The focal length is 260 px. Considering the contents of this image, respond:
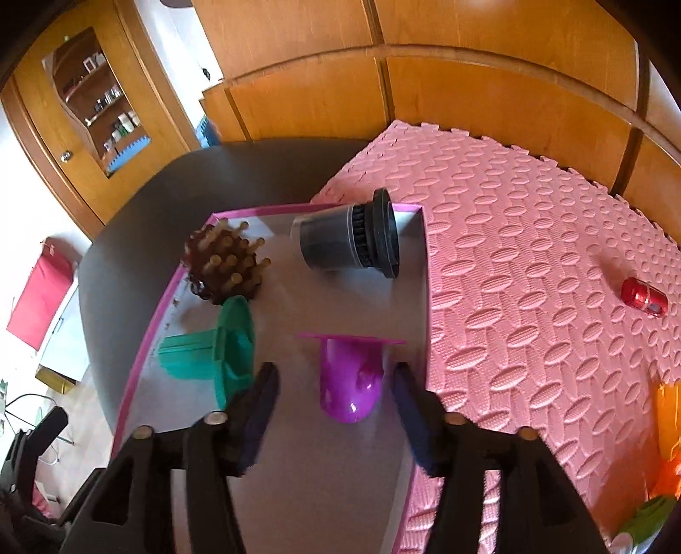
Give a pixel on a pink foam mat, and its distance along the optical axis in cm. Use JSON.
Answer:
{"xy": [532, 256], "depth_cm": 16.8}

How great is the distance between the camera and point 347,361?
11.6 centimetres

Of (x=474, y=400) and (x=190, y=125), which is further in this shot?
(x=190, y=125)

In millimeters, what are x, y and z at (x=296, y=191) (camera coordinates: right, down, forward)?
(-51, -138, 321)

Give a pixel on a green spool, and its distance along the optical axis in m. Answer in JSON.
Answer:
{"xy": [213, 345], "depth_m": 0.132}

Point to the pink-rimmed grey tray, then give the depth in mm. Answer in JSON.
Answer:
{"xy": [307, 482], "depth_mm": 118}

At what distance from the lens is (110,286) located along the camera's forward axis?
346mm

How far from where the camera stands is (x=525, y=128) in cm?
22.8

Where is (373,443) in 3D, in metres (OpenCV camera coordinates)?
(0.020, 0.079, 0.124)

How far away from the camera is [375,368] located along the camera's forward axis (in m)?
0.12

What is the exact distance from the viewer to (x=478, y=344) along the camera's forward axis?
14.5 cm

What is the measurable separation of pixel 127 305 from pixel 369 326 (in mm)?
345

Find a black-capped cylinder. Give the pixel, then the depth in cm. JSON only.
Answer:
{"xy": [349, 239], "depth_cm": 15.1}

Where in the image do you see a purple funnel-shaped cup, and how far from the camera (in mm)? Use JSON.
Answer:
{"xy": [351, 375], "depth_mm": 115}

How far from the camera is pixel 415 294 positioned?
0.17m

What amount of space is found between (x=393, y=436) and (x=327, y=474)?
42mm

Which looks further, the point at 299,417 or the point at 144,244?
the point at 144,244

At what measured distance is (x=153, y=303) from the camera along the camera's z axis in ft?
0.89

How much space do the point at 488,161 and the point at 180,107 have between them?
1.92 m

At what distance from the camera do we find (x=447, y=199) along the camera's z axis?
0.22 m

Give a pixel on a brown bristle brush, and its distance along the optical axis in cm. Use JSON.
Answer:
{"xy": [224, 266], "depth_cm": 15.7}

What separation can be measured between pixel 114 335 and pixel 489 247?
450 millimetres

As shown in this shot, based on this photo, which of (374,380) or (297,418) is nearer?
(374,380)
